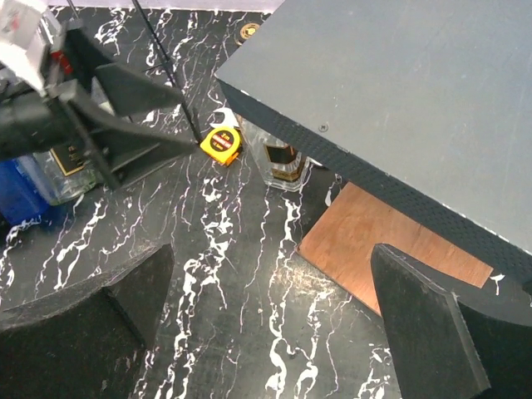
### sideways offset the wooden board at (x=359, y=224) vs gripper
A) right by 0.122 m
B) left by 0.122 m
A) right by 0.122 m

### In the approach direction, what's the distance between the fingertips and the wooden board?
A) 0.613 m
B) 0.309 m
C) 0.435 m
D) 0.219 m
D) 0.219 m

